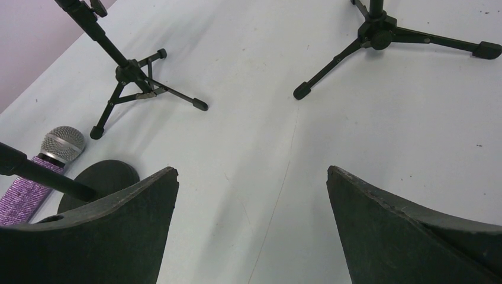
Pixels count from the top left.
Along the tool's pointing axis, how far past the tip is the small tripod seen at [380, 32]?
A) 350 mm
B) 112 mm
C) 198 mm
C
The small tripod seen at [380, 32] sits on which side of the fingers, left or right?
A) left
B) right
B
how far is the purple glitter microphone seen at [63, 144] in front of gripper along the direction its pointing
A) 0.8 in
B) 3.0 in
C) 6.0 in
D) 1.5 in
C
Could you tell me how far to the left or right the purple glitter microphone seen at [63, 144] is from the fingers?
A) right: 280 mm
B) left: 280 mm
B
